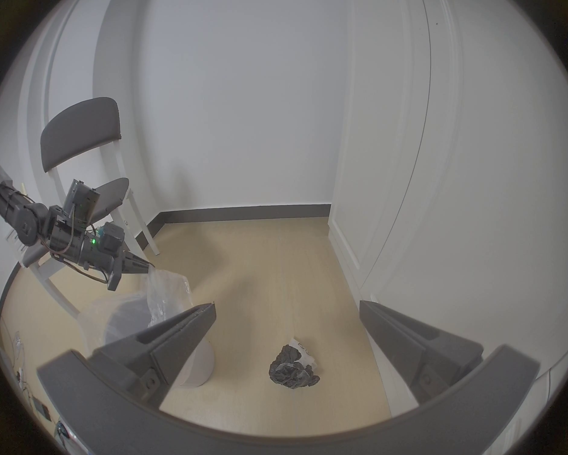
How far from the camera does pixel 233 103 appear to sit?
1.966 ft

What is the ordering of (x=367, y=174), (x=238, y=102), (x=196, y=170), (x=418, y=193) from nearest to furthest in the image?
(x=418, y=193) → (x=367, y=174) → (x=238, y=102) → (x=196, y=170)

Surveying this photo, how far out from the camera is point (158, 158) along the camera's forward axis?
69.5 centimetres

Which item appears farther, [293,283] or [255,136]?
[255,136]

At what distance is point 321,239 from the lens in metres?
0.832

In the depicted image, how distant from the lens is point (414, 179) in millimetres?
241

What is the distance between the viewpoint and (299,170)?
821mm

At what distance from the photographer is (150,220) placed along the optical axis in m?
0.786

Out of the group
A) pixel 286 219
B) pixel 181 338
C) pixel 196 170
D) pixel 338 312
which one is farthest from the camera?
pixel 286 219

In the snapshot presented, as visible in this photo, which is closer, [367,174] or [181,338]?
[181,338]

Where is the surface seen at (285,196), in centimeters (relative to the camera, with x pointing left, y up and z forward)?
(-0.7, 18.1, 90.7)

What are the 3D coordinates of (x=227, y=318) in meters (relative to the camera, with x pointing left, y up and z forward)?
(0.196, -0.314, 0.476)

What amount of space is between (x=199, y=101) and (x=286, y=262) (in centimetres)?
88.1

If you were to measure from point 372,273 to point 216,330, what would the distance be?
522 mm

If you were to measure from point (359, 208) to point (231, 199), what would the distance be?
27.57 inches

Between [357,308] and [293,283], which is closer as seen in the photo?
[357,308]

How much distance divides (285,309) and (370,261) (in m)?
0.325

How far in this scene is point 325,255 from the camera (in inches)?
28.70

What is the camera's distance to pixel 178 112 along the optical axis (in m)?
0.579

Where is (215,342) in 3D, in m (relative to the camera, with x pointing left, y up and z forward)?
(0.218, -0.364, 0.403)

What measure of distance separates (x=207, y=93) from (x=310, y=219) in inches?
35.62

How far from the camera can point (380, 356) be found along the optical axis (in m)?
0.322

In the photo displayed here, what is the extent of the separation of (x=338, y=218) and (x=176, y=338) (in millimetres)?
673
